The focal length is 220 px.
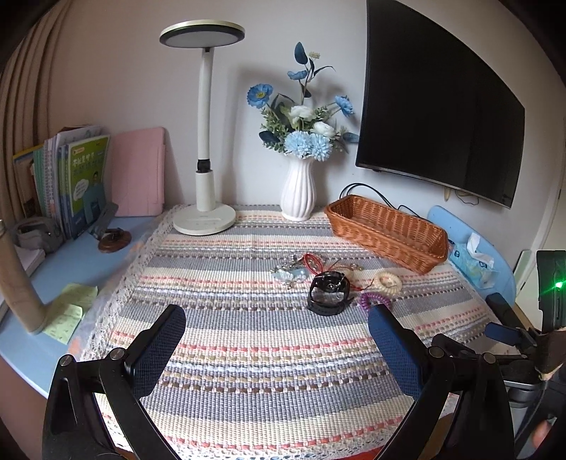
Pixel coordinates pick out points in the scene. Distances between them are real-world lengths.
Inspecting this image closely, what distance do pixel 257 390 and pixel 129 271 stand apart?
1.009ft

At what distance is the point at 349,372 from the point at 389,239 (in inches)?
10.42

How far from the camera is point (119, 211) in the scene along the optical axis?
52.1 centimetres

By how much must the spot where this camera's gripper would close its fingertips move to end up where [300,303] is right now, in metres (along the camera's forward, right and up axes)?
(0.185, 0.032, -0.058)

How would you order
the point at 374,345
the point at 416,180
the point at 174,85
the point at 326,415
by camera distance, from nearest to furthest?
the point at 326,415 → the point at 374,345 → the point at 174,85 → the point at 416,180

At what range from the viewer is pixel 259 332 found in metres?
0.27

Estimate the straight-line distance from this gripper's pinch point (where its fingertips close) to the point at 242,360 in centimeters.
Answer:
14.9

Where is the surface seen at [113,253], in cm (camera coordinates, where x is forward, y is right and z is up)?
(37.2, -35.5, -2.7)

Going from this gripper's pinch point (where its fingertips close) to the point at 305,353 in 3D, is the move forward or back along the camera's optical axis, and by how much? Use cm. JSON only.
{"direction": "forward", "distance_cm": 11.1}

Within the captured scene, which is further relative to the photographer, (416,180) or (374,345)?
(416,180)

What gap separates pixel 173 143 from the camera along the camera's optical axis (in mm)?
510

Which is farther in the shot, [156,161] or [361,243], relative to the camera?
[156,161]

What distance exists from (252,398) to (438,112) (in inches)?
29.22

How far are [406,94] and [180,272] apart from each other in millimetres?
651

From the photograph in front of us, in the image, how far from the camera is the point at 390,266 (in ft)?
1.33

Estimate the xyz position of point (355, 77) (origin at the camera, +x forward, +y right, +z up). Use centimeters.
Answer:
(45.2, 21.1, 45.3)

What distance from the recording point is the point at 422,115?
41.6cm

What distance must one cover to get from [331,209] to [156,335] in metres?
0.44

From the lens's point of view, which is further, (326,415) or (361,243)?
(361,243)

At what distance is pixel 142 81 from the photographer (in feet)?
1.30

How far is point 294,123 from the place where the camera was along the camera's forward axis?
442 millimetres

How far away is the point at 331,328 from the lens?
277mm

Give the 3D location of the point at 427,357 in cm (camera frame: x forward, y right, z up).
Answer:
(5.9, 5.5, -4.3)

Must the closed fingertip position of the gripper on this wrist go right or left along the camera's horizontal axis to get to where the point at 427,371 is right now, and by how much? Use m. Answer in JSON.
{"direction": "right", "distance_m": 0.053}

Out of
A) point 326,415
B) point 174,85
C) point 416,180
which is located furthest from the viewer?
point 416,180

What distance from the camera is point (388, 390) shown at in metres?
0.19

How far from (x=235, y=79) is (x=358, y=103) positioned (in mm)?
338
